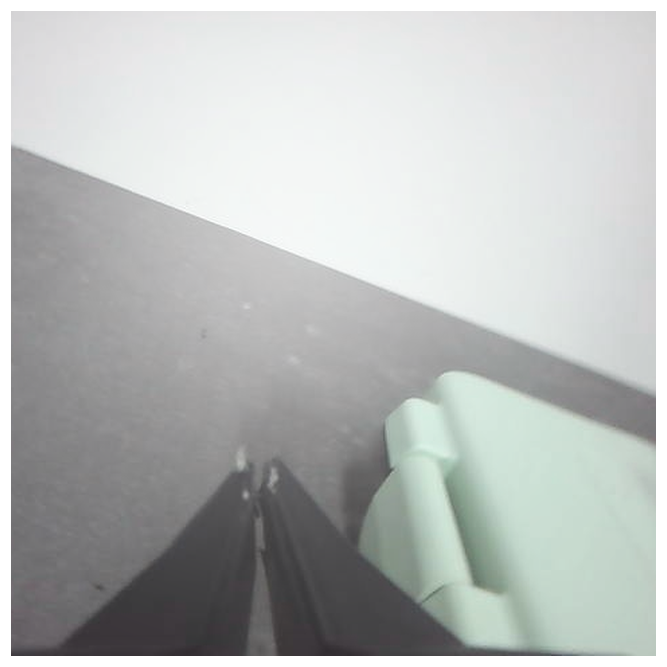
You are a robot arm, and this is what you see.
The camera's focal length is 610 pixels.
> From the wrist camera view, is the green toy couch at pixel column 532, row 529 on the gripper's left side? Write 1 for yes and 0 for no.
0
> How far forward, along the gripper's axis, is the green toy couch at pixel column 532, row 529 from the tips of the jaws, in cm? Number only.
8.8
